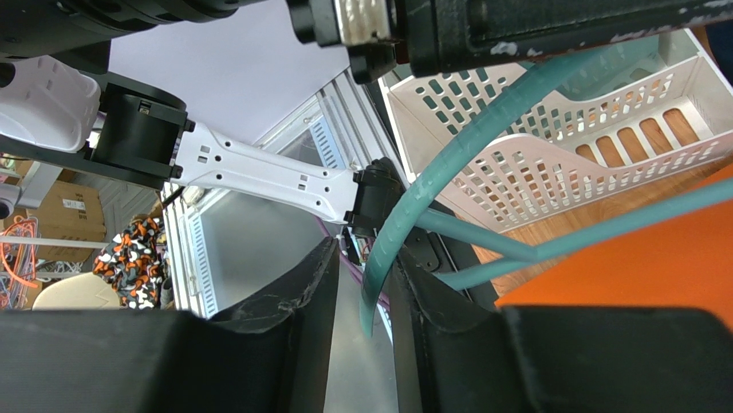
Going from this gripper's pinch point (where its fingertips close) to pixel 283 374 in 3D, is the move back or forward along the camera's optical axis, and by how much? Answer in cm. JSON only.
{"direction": "back", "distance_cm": 8.9}

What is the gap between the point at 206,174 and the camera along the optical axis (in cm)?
36.6

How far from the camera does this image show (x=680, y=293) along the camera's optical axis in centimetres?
34.7

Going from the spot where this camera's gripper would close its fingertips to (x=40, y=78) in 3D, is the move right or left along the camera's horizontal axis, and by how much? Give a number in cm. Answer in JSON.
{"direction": "left", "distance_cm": 20.8}

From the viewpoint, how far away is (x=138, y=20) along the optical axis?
0.091 metres

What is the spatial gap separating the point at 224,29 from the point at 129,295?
1063mm

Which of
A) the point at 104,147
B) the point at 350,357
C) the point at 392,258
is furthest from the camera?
the point at 350,357

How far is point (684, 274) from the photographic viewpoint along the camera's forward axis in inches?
13.79

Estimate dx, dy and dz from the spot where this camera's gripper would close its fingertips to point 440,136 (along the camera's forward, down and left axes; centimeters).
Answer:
(22.6, -8.7, -8.1)

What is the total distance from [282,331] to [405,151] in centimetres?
23.0

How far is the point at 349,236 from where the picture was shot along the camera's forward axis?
607mm

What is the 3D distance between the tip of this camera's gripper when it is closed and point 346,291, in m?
0.470

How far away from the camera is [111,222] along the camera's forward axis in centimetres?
276.7

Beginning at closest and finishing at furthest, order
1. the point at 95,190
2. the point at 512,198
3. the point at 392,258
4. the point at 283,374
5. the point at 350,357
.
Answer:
1. the point at 283,374
2. the point at 392,258
3. the point at 512,198
4. the point at 350,357
5. the point at 95,190

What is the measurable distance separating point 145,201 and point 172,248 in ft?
6.598

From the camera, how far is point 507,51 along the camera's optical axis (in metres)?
0.064

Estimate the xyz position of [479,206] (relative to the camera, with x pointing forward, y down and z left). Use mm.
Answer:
(365, 1, -117)

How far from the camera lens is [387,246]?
0.395ft

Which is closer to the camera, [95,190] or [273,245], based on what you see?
[273,245]

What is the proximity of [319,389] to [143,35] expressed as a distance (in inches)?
23.21

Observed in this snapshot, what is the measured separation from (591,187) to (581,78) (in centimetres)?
15.8

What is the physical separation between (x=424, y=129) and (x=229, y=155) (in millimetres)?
198

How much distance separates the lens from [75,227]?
2575 millimetres

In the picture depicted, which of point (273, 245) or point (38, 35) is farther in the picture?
point (273, 245)

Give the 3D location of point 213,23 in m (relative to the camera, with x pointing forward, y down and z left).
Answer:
(0.541, -0.267, 0.219)

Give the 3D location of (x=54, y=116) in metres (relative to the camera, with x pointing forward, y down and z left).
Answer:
(0.257, -0.063, 0.217)

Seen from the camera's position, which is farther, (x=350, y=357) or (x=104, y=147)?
(x=350, y=357)
